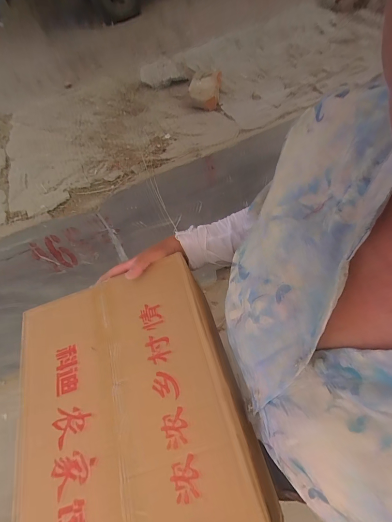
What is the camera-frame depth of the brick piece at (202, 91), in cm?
102.5
